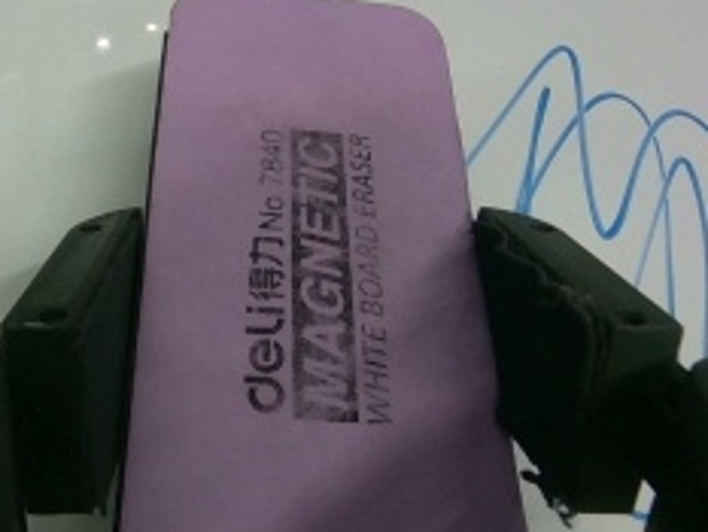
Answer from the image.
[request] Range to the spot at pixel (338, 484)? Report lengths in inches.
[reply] 3.1 inches
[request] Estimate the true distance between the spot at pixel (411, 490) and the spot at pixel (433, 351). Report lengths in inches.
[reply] 0.7 inches
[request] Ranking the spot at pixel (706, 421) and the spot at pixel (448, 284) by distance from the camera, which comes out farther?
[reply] the spot at pixel (448, 284)
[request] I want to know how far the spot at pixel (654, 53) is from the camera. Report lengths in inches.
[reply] 7.1 inches
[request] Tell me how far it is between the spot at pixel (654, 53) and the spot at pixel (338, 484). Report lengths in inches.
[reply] 6.0 inches
